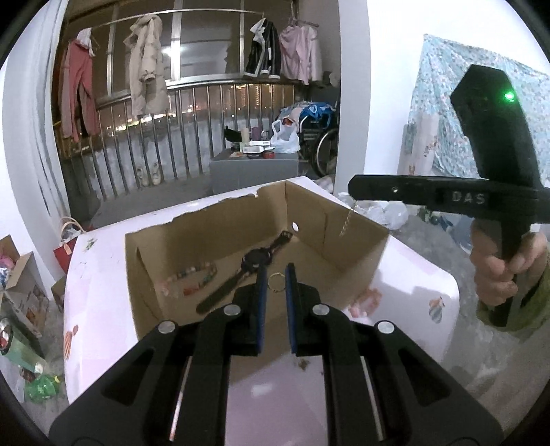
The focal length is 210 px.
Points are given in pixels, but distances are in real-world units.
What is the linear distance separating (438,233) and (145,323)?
1.69m

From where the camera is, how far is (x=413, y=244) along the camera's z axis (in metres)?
1.14

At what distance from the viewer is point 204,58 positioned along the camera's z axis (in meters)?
1.73

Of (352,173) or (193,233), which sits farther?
(352,173)

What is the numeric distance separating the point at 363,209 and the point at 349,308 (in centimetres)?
109.9

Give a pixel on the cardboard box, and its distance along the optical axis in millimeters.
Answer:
(351, 247), 305 millimeters

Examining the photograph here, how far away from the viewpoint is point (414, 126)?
1286mm

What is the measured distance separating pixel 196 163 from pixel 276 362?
7.465 feet

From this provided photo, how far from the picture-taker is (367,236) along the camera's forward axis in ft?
0.89

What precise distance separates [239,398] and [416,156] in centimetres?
165.5

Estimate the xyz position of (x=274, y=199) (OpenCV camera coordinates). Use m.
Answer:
(-0.005, -0.038, 0.393)

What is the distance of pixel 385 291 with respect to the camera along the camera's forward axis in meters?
0.30

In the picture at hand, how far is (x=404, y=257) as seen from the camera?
365 mm

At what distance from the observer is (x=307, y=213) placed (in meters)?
0.37

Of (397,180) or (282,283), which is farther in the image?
(282,283)

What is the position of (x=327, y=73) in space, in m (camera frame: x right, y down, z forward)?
(0.524, -1.528, 1.778)

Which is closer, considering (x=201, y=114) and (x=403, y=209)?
(x=403, y=209)

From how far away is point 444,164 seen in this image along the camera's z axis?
120.2 centimetres

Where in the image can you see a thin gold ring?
(276,282)

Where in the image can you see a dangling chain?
[345, 223]
